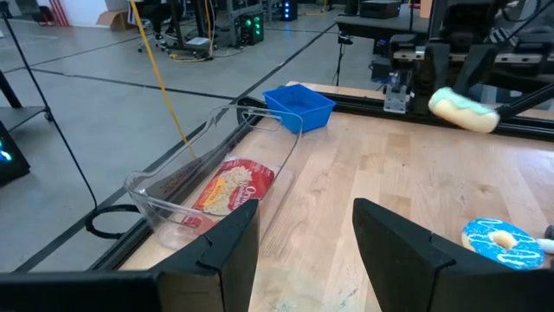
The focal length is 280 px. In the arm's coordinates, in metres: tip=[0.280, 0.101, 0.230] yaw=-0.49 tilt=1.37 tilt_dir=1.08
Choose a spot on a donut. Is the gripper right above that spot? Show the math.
Donut: at (499, 241)
Going straight down, the gripper lands: below the image
Error right in the image: about 0.262 m
Error up in the image: about 0.160 m
Image right, in the arm's axes = (cos(yaw), sin(yaw)) = (cos(-0.49), sin(-0.49)) = (0.882, -0.471)
Image up, in the arm's axes = (-sin(yaw), cos(yaw)) = (0.471, 0.882)
Move = error right * image right + error up * image up = 0.262 * (0.882, -0.471) + 0.160 * (0.471, 0.882) = (0.306, 0.018) m
Goal = tip + move = (0.280, 0.101) + (0.306, 0.018) = (0.586, 0.119) m
Length of the move = sqrt(0.306^2 + 0.018^2) = 0.307 m
Lined up (within 0.02 m)? 0.307 >= 0.02, so no
